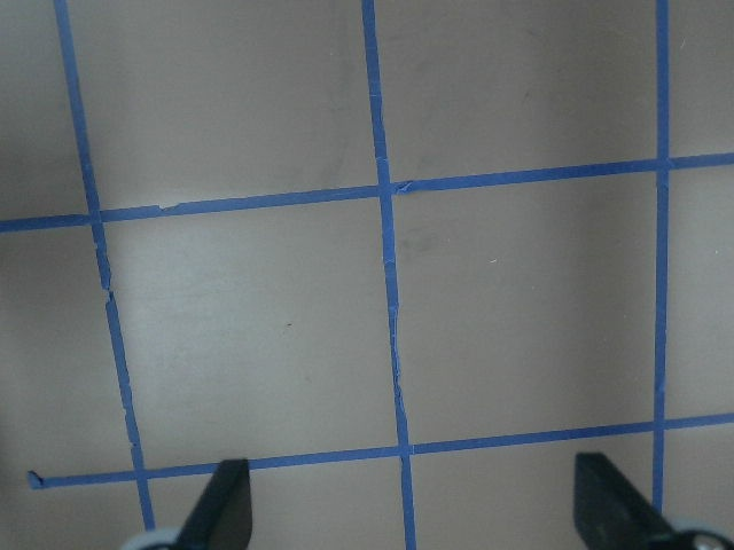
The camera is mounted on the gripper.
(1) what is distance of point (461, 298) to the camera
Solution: It's 47.0 cm away.
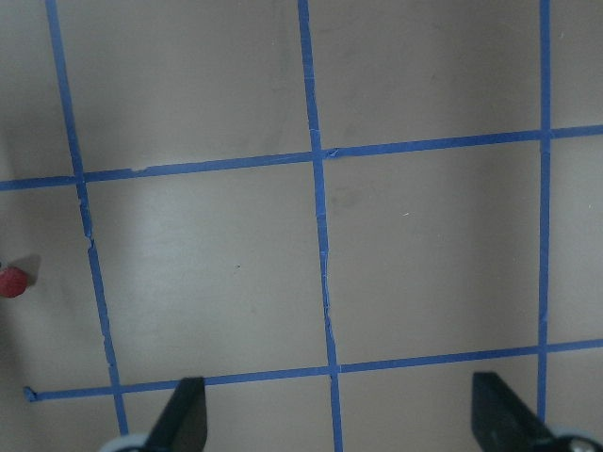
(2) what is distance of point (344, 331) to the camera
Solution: It's 48.5 cm away.
